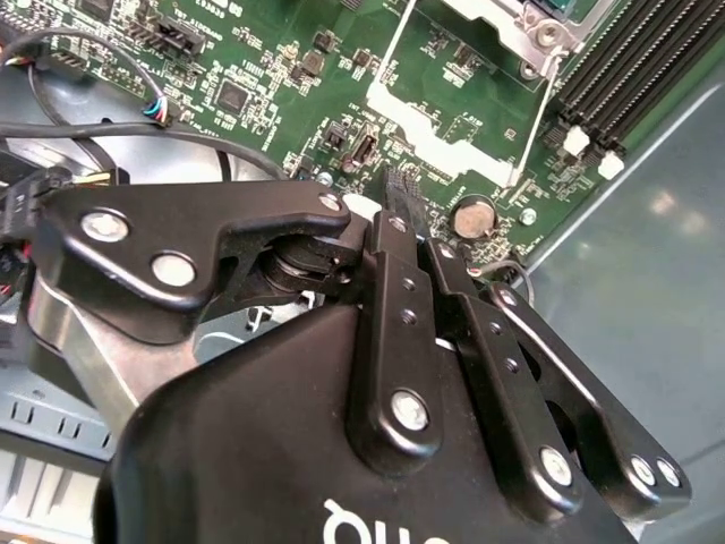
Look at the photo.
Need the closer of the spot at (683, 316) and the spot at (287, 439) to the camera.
The spot at (287, 439) is closest.
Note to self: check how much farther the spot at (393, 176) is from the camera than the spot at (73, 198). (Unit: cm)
That's about 9.3cm.
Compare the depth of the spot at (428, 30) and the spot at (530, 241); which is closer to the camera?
That would be the spot at (428, 30).
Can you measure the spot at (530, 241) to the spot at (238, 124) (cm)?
~15.5cm
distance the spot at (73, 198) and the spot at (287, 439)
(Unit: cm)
Straight line: 5.2cm.
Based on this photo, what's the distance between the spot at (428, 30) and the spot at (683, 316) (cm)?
Around 21.6cm, point to point.
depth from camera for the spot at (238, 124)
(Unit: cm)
It's about 19.9cm away.
